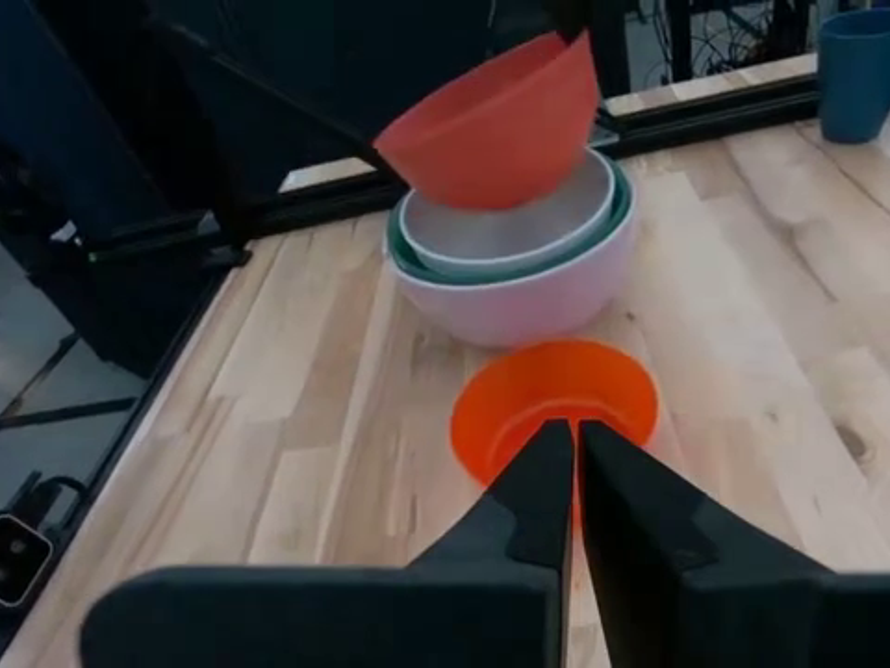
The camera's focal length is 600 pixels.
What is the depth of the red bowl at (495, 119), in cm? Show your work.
True size ≈ 12.8 cm
Edge pixels: (423, 193), (594, 62)
Size in the image = √((594 − 423)² + (193 − 62)²) = 215 px
Depth = focal length × true size ÷ size in the image = 600 × 12.8 ÷ 215 = 35.7 cm
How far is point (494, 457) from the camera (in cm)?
37.7
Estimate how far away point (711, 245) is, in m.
0.502
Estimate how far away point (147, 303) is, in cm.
189.8
